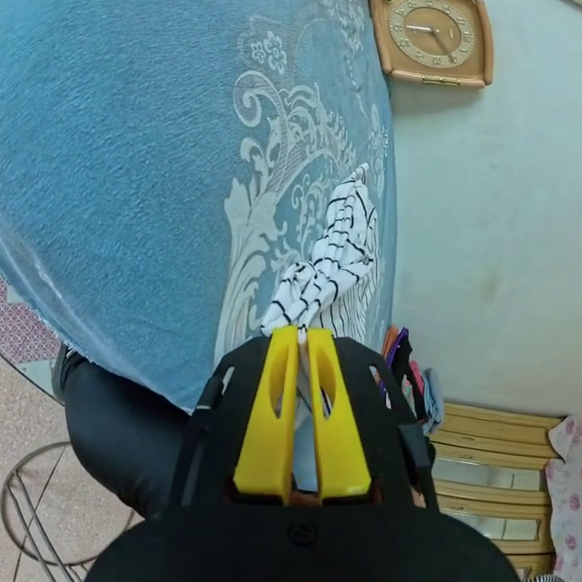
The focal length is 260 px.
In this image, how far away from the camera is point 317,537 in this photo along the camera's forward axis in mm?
37

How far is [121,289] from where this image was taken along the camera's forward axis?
0.131 m

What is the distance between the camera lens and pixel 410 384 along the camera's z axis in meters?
1.919

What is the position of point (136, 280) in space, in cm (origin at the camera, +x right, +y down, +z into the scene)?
(-8.8, -0.9, 13.4)

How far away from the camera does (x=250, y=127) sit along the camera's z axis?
20.2 centimetres

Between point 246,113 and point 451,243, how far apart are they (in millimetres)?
1465

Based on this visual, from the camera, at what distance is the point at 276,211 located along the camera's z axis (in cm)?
26.0

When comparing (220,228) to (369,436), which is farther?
(220,228)

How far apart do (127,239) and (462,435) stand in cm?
283.9

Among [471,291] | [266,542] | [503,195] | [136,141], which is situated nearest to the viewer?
[266,542]

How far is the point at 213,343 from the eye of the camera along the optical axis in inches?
7.43

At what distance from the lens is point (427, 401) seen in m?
1.857

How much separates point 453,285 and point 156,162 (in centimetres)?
173.7

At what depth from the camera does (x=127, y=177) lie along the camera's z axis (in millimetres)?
114

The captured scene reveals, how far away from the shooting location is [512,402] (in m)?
1.798

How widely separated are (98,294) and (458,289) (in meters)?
1.785

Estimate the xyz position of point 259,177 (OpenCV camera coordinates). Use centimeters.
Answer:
(-2.9, -10.3, 22.5)

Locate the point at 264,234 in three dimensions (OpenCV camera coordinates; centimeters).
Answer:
(-2.5, -5.4, 24.3)

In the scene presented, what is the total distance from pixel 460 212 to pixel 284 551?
152.3 cm

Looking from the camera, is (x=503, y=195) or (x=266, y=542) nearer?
(x=266, y=542)

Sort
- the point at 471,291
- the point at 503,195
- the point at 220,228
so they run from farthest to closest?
1. the point at 471,291
2. the point at 503,195
3. the point at 220,228

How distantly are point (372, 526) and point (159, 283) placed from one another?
154 mm

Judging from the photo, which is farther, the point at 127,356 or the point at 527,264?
the point at 527,264
